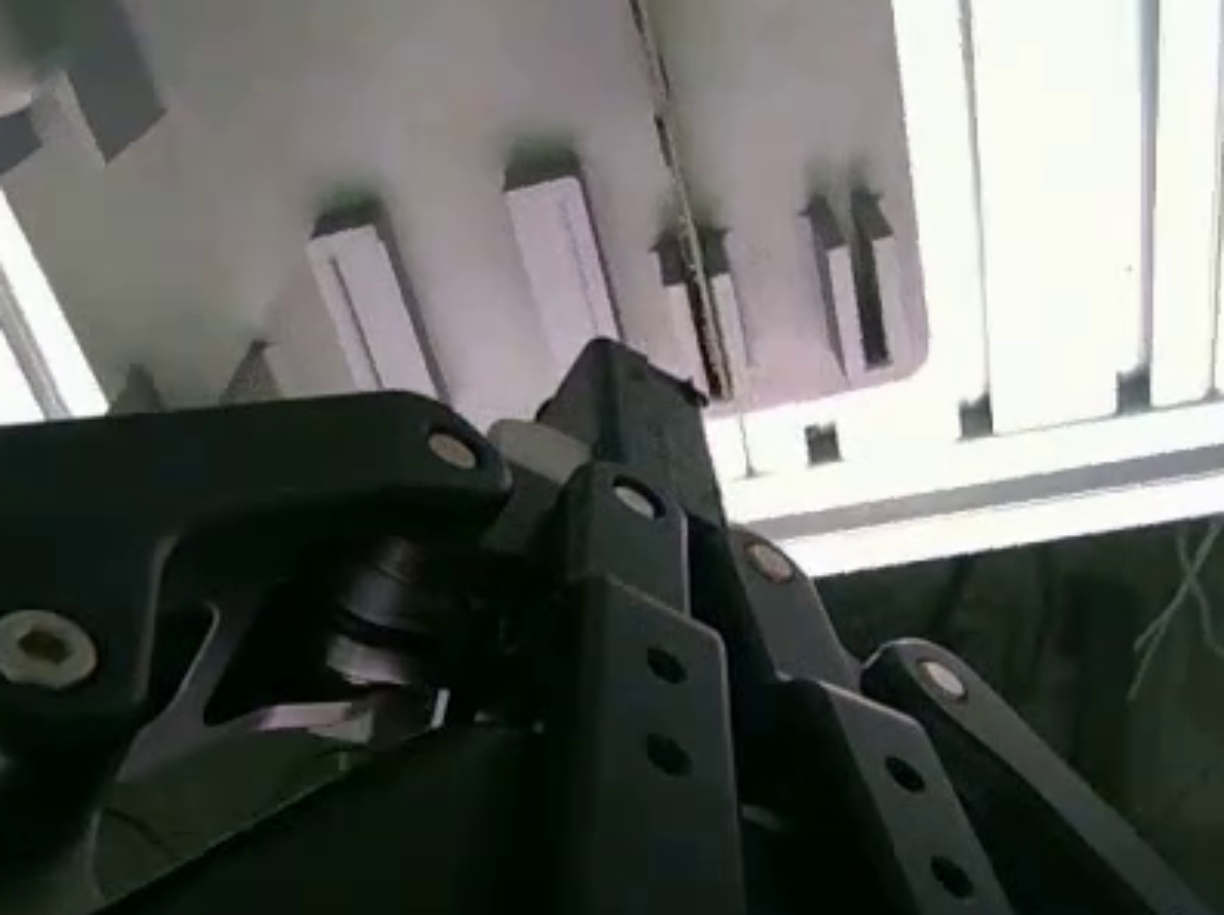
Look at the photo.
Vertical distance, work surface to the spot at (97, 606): 0.22 metres
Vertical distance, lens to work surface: 0.28 metres
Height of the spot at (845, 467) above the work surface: 0.00 metres
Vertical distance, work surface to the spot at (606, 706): 0.21 metres
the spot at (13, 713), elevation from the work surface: 0.23 metres
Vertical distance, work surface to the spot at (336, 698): 0.19 metres
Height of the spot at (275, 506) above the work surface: 0.20 metres
